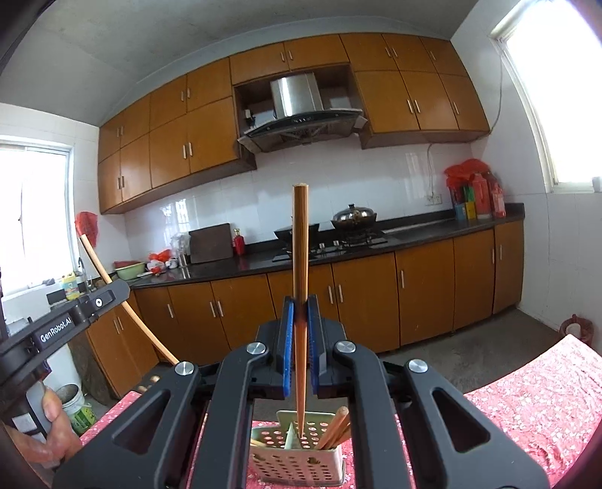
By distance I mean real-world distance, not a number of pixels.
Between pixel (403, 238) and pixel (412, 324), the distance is 0.6 meters.
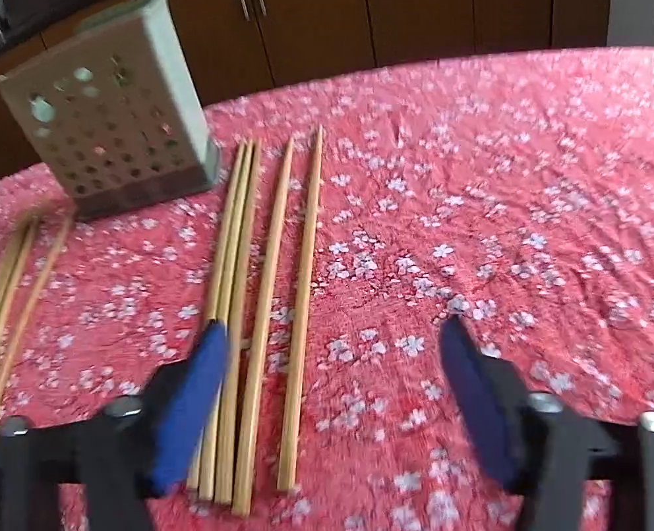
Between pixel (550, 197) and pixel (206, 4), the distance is 1.3 meters.
